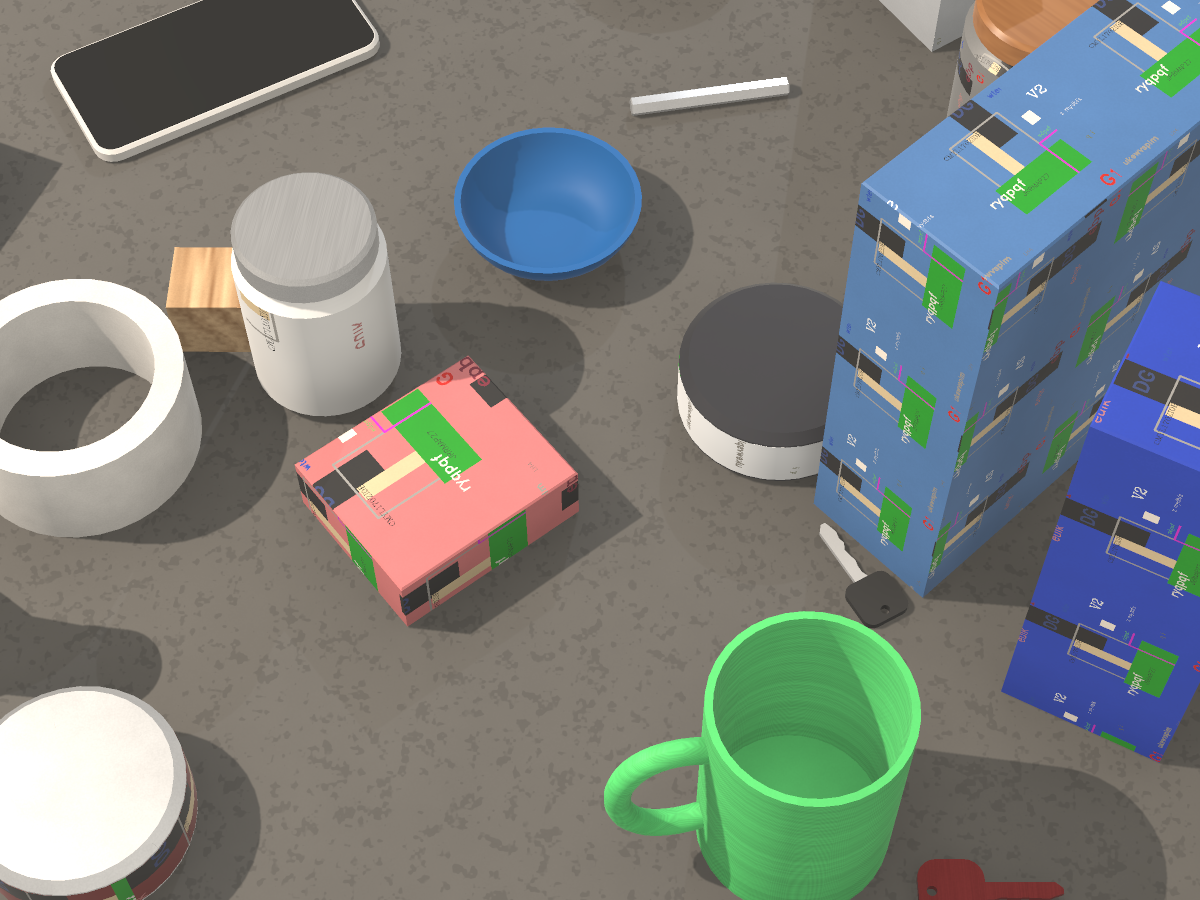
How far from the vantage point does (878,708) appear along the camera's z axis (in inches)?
31.38

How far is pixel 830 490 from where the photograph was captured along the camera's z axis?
89.4 cm

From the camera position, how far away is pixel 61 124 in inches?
40.62

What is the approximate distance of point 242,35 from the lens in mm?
1051

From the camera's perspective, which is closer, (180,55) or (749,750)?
(749,750)

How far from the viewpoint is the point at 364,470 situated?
0.888 m

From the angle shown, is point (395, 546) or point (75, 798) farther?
point (395, 546)

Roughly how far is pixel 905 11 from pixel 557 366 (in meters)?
0.265

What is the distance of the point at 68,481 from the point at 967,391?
1.188 feet

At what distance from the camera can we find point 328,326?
0.880 metres

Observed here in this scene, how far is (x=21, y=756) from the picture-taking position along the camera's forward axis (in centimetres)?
81.5

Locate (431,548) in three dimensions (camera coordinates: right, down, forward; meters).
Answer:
(-0.068, 0.040, 0.867)

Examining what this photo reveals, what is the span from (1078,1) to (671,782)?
0.376 metres

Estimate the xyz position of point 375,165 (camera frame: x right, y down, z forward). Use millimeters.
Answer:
(-106, -134, 1017)

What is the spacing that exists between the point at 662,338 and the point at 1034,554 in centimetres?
19.0

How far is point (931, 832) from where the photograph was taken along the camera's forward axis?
833mm

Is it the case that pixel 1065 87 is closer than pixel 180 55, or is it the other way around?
pixel 1065 87
